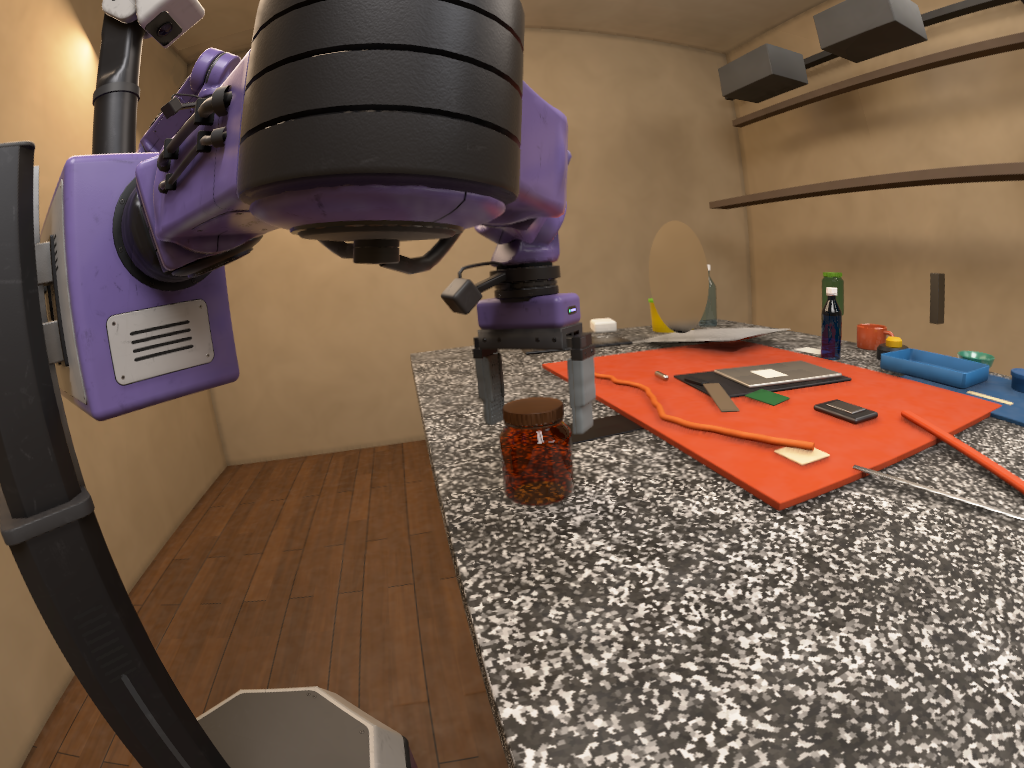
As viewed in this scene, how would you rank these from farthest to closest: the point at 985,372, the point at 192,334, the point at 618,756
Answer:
the point at 985,372
the point at 192,334
the point at 618,756

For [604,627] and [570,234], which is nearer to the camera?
[604,627]

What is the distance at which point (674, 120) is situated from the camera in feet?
9.889

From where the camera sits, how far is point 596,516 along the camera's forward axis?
46.4 centimetres

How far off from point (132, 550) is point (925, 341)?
388.4cm

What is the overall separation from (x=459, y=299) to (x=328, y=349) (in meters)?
2.640

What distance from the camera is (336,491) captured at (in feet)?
7.756

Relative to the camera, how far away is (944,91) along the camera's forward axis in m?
1.454

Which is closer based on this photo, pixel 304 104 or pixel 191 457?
pixel 304 104

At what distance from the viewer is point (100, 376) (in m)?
0.328

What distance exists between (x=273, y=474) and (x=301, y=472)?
18.4 cm

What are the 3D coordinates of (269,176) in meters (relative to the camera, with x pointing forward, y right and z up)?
(0.109, -0.062, 0.053)

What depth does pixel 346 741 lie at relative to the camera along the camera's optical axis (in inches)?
26.59

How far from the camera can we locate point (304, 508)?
2.181 meters

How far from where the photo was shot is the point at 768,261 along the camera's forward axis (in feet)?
10.384

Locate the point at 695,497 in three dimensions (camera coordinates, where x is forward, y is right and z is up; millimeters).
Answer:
(475, 189, -117)

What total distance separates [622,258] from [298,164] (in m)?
3.220

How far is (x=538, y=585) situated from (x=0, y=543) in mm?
1539

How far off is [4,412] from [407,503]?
1.980 m

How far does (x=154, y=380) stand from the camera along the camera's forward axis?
0.375 m

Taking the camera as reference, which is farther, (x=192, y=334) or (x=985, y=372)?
(x=985, y=372)

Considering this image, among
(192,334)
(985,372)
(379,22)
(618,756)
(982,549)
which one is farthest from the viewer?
(985,372)

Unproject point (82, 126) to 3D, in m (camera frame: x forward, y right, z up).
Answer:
(1.258, -1.735, 1.040)
